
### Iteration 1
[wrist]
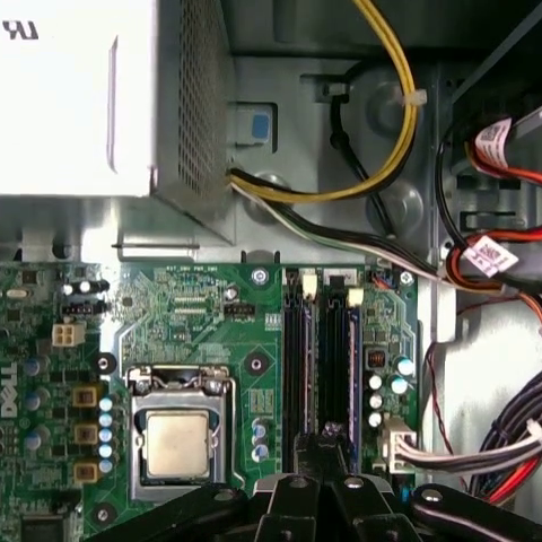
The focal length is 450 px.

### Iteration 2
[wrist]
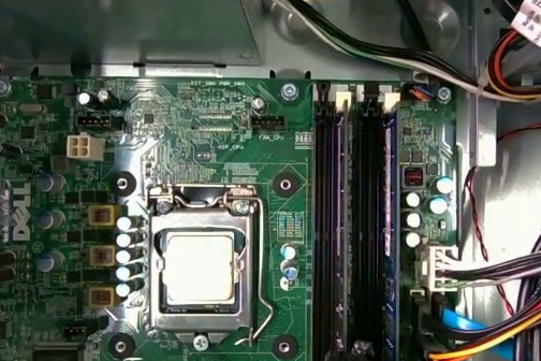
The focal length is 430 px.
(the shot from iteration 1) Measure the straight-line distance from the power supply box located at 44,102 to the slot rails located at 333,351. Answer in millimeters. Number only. 164
